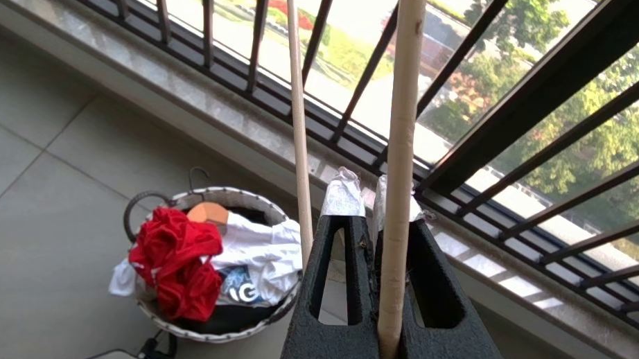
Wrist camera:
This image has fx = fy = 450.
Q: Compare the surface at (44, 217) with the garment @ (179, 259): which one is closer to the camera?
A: the garment @ (179, 259)
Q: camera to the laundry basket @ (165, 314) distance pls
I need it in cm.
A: about 95 centimetres
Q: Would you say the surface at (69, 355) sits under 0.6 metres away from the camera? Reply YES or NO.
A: NO
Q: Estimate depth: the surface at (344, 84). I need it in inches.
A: about 41 inches
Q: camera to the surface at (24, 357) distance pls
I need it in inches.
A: about 45 inches
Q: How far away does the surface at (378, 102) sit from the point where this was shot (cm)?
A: about 105 centimetres
